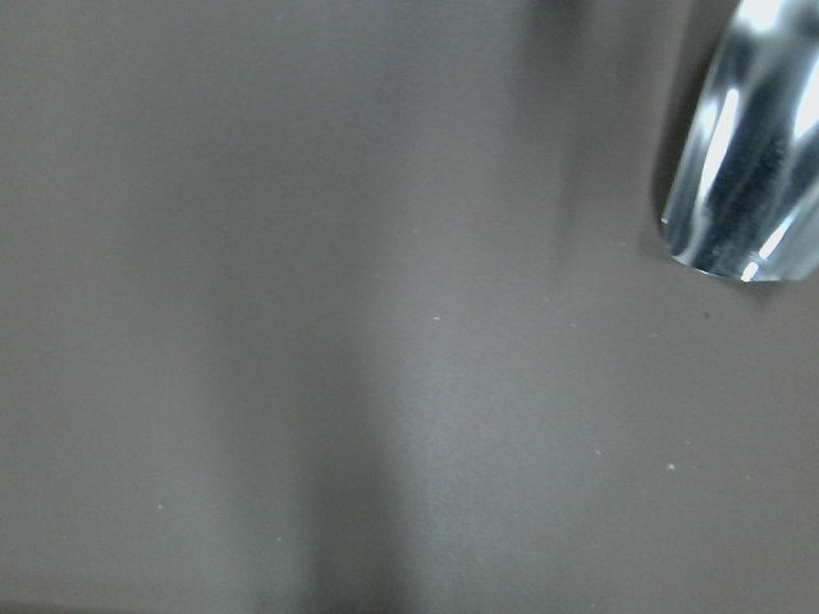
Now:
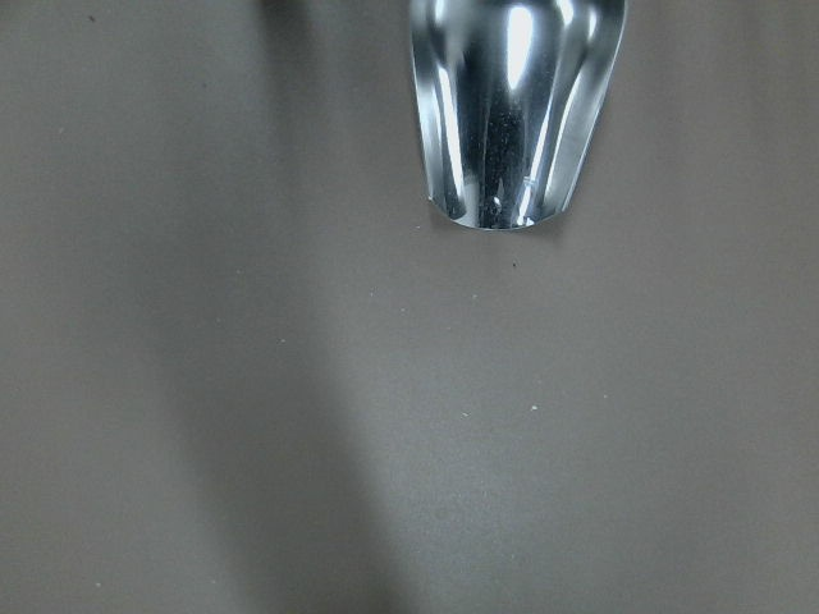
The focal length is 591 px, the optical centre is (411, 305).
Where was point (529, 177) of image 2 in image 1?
[771, 234]
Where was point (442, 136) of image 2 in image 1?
[702, 157]
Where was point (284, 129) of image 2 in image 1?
[523, 90]
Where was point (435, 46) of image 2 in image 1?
[738, 61]
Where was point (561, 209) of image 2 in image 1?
[791, 277]
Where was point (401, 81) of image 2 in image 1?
[666, 80]
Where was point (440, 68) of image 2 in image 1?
[733, 85]
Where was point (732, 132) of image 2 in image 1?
out of view
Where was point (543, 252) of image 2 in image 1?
[741, 311]
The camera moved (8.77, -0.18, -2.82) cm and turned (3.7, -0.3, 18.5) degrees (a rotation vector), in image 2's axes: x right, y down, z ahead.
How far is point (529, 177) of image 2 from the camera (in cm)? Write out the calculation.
Same point in image 1: (771, 234)
Lens distortion: small
Without the rotation = (771, 234) rotated by (-3.7, 0.3, -18.5) degrees = (736, 162)
Shift in x = 736 - 529 = 207 px
Pixels from centre = 736 - 411 = 325 px
Depth = (focal length * move right - pixels from centre * move ahead) / shift = (591 * 8.77 - 325 * (-2.82)) / 207 = (5183.07 - (-916.5)) / 207 = 6099.57 / 207 = 29.5 cm
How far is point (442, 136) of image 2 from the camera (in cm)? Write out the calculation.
Same point in image 1: (702, 157)
Lens distortion: small
Without the rotation = (702, 157) rotated by (-3.7, 0.3, -18.5) degrees = (645, 113)
Shift in x = 645 - 442 = 203 px
Pixels from centre = 645 - 411 = 234 px
Depth = (focal length * move right - pixels from centre * move ahead) / shift = (591 * 8.77 - 234 * (-2.82)) / 203 = (5183.07 - (-659.88)) / 203 = 5842.95 / 203 = 28.8 cm
